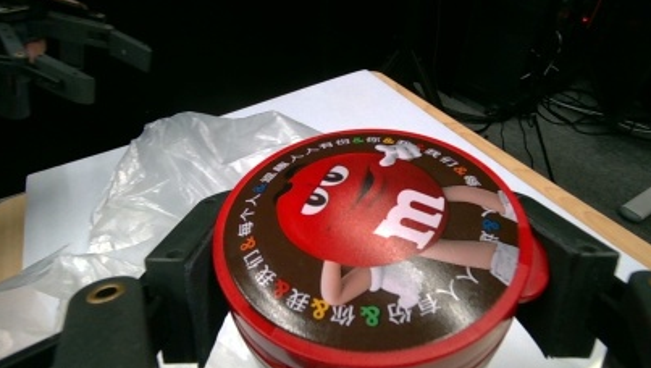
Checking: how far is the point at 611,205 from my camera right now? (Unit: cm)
121.7
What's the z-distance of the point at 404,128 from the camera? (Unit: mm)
476
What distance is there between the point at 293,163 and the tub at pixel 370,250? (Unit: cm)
3.2
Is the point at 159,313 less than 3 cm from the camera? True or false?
false
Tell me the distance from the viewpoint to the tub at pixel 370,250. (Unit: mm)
68
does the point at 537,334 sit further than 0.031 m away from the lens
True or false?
true
